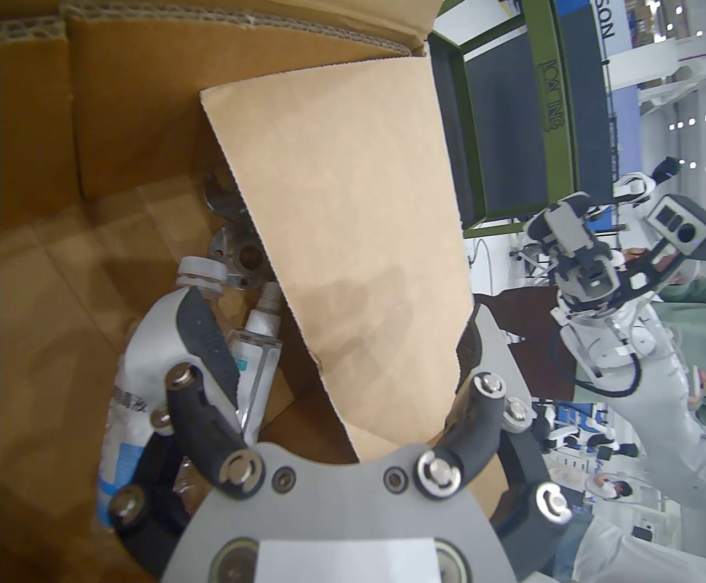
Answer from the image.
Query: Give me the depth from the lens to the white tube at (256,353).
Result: Approx. 8 in.
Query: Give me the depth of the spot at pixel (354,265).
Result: Approx. 6 in.
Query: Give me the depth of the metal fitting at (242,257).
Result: Approx. 8 in.
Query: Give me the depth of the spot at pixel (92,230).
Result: Approx. 6 in.
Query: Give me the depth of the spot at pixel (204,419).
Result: Approx. 3 in.
